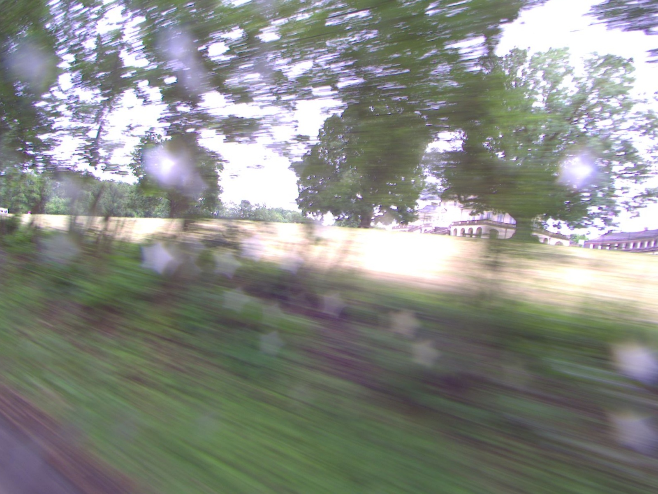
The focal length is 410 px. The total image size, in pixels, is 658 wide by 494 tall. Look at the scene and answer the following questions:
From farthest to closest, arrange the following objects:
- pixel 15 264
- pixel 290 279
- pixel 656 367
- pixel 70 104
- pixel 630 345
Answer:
pixel 15 264 > pixel 70 104 > pixel 290 279 > pixel 630 345 > pixel 656 367

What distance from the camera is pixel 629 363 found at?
164 inches

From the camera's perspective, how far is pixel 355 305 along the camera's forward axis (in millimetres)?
6576

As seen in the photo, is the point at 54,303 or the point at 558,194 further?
the point at 54,303

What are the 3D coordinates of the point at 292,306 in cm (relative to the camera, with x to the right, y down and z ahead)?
(-61, 97, 682)

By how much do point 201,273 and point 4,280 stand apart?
16.1 feet

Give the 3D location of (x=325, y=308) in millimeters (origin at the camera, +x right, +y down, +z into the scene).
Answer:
(-58, 1011, 6892)

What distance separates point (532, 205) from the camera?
18.2ft

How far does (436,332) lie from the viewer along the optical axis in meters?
4.75

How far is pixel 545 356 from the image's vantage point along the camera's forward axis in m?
4.37

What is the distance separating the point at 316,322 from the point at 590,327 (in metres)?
3.73

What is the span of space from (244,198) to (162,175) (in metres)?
8.02

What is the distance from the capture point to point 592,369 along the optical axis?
15.2 feet

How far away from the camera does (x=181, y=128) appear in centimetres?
566

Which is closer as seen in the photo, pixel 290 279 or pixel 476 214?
pixel 476 214

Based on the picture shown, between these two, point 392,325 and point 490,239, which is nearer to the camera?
point 490,239

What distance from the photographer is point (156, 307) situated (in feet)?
20.1

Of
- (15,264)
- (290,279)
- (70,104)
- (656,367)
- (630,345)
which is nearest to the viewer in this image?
(656,367)

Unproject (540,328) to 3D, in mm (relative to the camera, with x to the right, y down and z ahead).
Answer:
(2899, 1068, 5402)

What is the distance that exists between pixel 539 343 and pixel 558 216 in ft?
5.36

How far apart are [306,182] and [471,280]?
6175mm

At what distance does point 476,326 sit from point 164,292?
5.00m

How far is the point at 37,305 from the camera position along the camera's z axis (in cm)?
704
